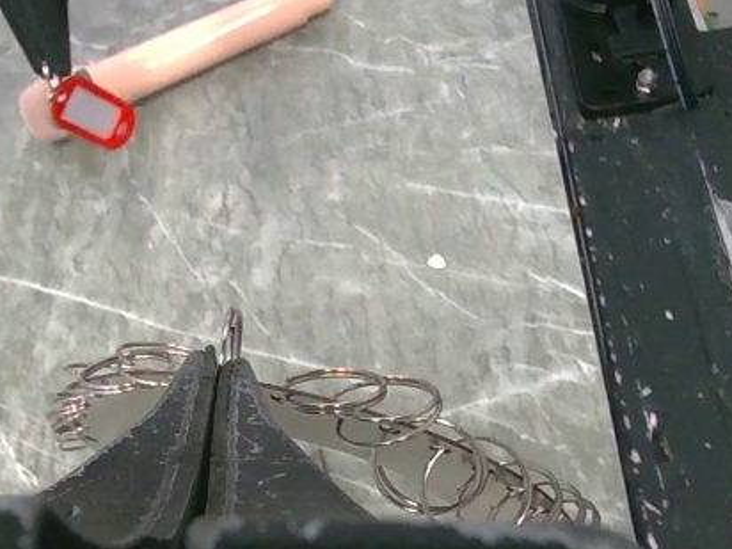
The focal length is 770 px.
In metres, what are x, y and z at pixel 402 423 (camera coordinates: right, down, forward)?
(0.017, 0.074, 0.388)

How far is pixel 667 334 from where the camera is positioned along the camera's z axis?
1.269ft

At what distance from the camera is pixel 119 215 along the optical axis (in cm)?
49.8

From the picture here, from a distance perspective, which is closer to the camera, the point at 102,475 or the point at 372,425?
the point at 102,475

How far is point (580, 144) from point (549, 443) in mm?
176

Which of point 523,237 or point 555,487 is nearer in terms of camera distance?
point 555,487

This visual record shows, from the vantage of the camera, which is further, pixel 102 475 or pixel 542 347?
pixel 542 347

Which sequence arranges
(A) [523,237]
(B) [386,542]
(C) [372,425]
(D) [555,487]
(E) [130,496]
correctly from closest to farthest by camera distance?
(B) [386,542] < (E) [130,496] < (D) [555,487] < (C) [372,425] < (A) [523,237]

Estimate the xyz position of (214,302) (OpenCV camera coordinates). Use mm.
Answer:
(-90, 17, 447)

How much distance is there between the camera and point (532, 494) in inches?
14.06

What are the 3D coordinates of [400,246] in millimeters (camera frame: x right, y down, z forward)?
(18, -16, 444)

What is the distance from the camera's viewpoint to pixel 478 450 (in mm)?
374

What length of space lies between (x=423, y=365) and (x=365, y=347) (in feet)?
0.109

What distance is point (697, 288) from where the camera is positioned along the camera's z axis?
1.299 feet

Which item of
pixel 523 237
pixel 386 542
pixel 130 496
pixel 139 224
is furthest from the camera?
pixel 139 224

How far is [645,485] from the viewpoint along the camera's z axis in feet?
1.156

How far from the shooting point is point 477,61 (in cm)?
50.7

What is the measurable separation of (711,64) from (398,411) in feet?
0.867

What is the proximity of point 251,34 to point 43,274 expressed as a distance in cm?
22.2

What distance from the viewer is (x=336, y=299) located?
0.432 metres

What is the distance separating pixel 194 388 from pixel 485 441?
0.909ft

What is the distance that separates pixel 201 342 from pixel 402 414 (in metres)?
0.124

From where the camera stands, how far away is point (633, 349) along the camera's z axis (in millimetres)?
386
